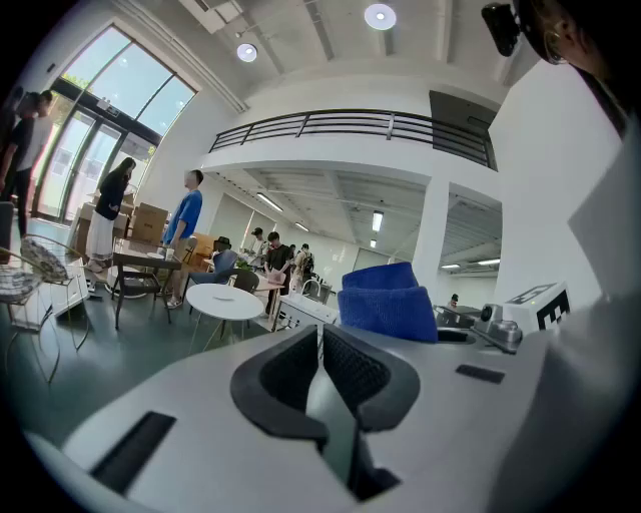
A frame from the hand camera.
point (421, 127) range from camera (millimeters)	1636
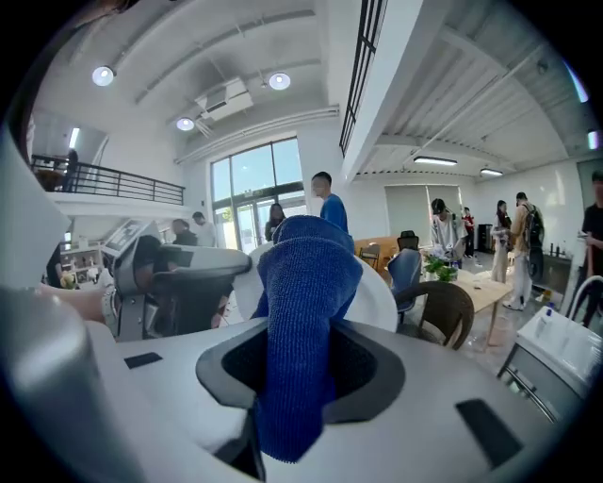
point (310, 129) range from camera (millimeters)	3858
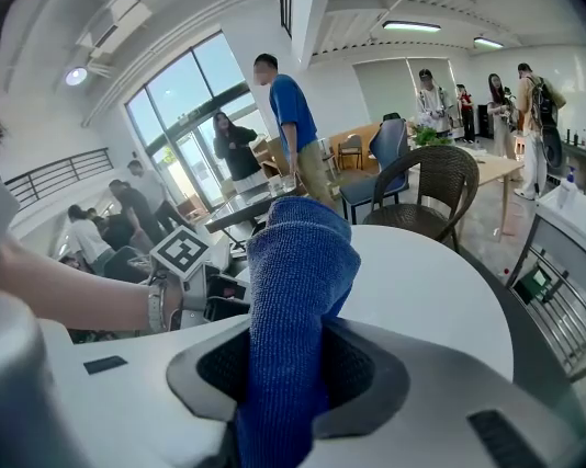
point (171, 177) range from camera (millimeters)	4075
